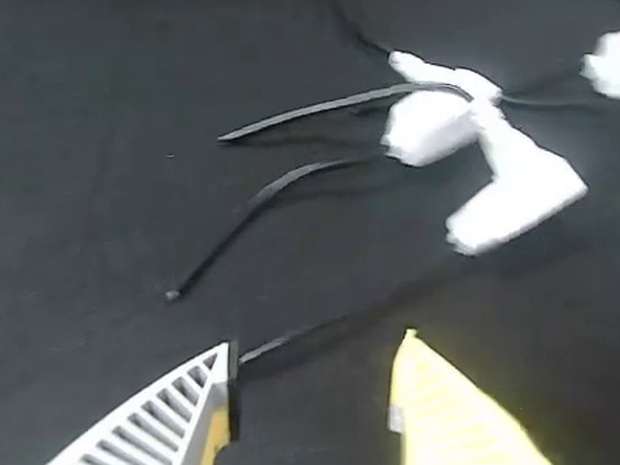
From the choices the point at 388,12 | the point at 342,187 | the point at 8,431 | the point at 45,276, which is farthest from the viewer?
the point at 388,12

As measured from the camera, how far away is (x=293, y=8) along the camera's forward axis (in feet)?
1.134

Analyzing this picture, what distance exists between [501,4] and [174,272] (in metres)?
0.241

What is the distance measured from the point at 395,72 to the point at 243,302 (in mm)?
151

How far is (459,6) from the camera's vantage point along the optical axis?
1.163ft

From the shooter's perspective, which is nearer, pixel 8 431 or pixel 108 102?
pixel 8 431

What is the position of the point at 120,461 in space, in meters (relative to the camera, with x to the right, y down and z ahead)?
(-0.028, 0.034, 0.088)

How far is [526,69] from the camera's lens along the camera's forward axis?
33.1 centimetres

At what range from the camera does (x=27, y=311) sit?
239mm

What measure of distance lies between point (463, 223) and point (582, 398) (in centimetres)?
8.1

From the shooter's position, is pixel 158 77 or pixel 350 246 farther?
pixel 158 77

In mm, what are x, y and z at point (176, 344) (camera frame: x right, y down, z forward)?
(-52, 44, 236)

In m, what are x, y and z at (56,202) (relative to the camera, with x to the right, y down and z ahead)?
(-0.113, -0.014, 0.267)

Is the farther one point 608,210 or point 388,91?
point 388,91

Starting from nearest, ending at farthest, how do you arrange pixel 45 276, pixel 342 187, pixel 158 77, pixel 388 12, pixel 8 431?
pixel 8 431 < pixel 45 276 < pixel 342 187 < pixel 158 77 < pixel 388 12

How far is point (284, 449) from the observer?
0.716 ft

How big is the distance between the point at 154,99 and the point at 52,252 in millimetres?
95

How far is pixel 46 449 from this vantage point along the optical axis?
212 mm

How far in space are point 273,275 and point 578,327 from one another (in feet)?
0.405

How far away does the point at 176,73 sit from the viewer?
0.313 meters

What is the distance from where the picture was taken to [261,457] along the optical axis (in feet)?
0.709

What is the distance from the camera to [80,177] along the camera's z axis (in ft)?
0.903
